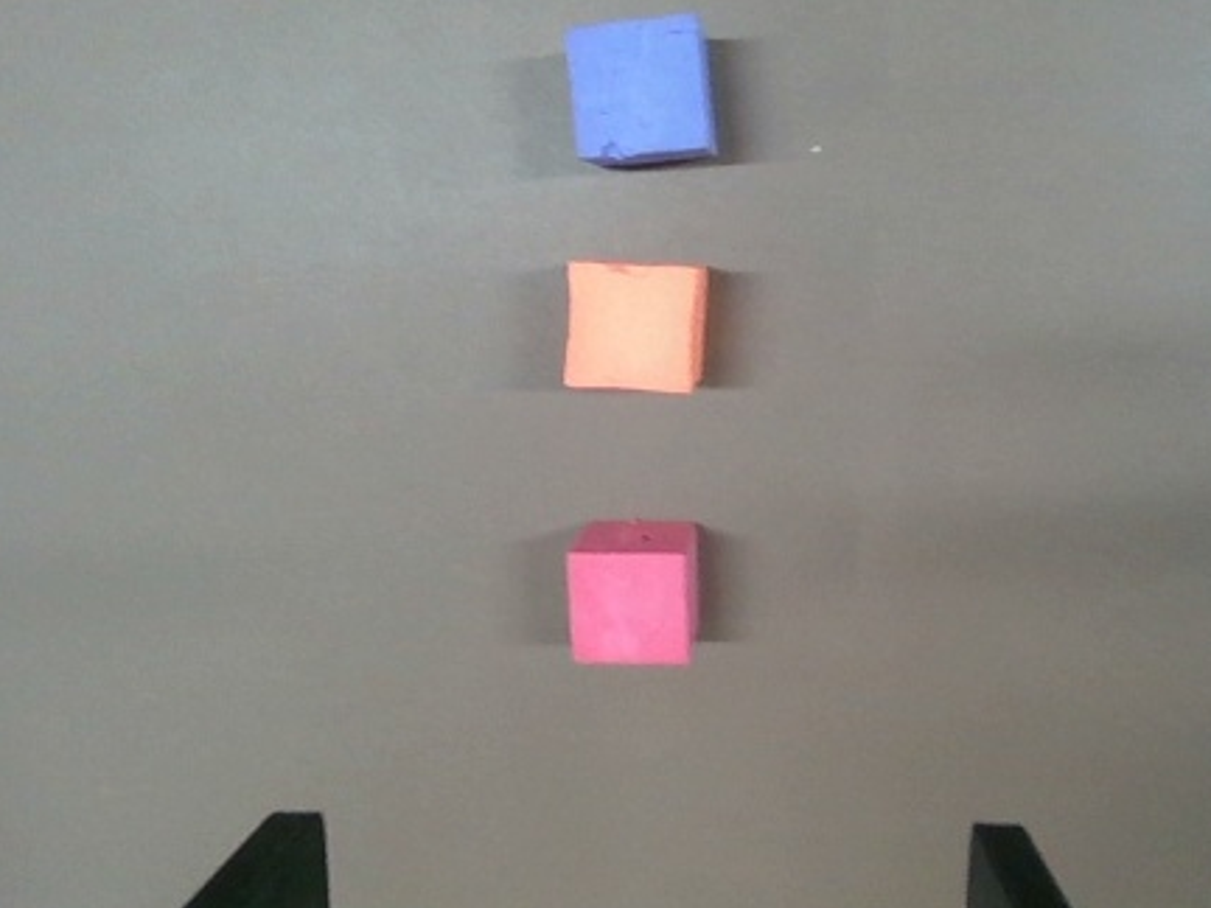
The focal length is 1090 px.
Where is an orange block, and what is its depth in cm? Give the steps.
Location: (637, 315)
Endpoints: (570, 323), (701, 331)
Size in the image = √((701 - 570)² + (331 - 323)²) = 131 px
Physical size ≈ 6.4 cm
Distance from the camera = focal length · physical size / size in the image = 1090 · 6.4 / 131 = 53.3 cm
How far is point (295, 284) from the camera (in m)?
0.584
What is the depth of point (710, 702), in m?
0.619
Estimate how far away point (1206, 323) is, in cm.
55.6
